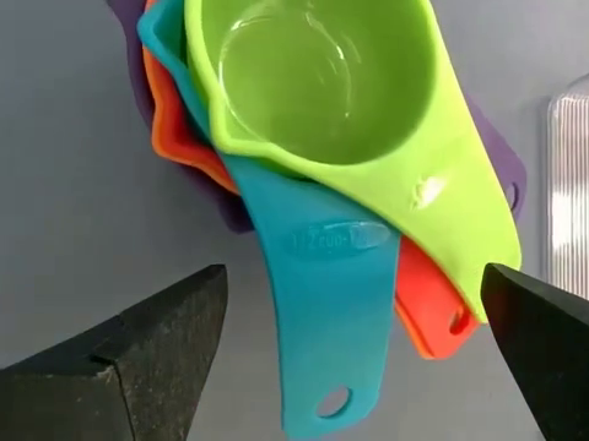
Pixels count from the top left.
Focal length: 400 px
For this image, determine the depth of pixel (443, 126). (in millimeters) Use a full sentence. Pixel (443, 126) appears at a camera distance of 97 mm.
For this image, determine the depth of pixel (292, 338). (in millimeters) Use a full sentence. Pixel (292, 338) appears at a camera distance of 92 mm.
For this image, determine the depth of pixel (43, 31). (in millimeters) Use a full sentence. Pixel (43, 31) appears at a camera distance of 139 mm.
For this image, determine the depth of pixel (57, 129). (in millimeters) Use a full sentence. Pixel (57, 129) appears at a camera distance of 139 mm.
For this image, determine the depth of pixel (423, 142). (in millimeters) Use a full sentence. Pixel (423, 142) appears at a camera distance of 94 mm.
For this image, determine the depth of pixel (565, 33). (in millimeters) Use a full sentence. Pixel (565, 33) appears at a camera distance of 208 mm.
